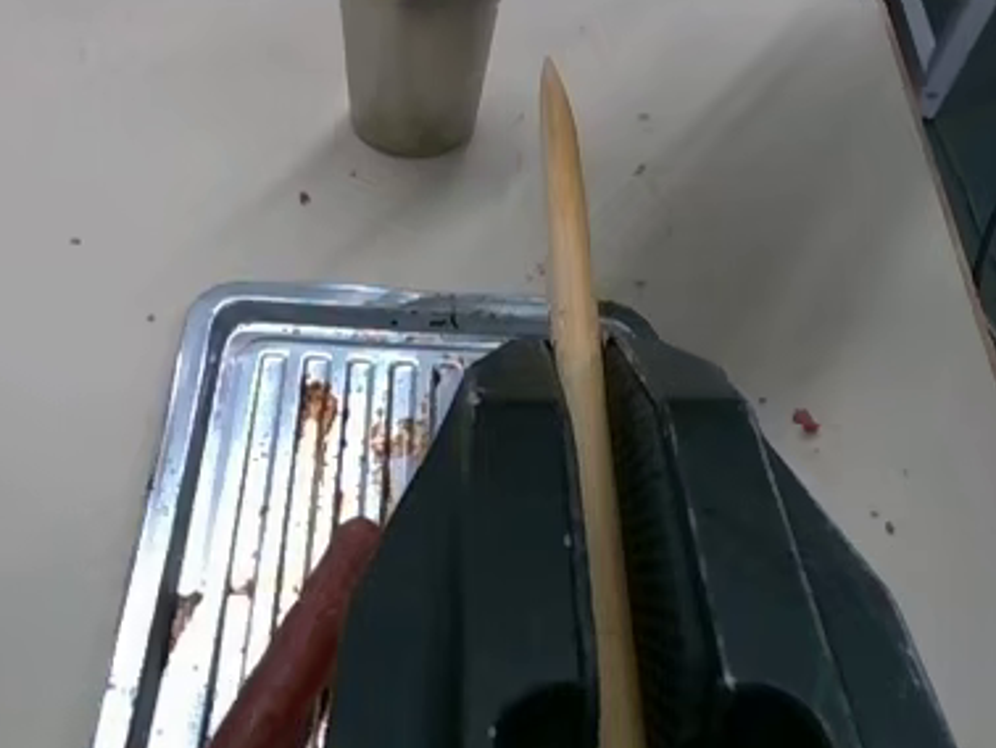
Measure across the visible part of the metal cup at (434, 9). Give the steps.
Physical span ≈ 5.1 cm
Opposite edges: (342, 14), (500, 7)
Span in pixels = sqrt((500 - 342)^2 + (14 - 7)^2) = 158 px
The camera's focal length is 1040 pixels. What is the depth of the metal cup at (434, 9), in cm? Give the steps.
Depth = focal length * physical span / span in pixels = 1040 * 5.1 / 158 = 33.6 cm
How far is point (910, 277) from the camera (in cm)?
36.1
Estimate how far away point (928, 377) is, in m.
0.33
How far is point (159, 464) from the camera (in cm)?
26.3
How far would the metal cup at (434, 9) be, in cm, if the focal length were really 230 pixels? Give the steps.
Depth = focal length * physical span / span in pixels = 230 * 5.1 / 158 = 7.4 cm
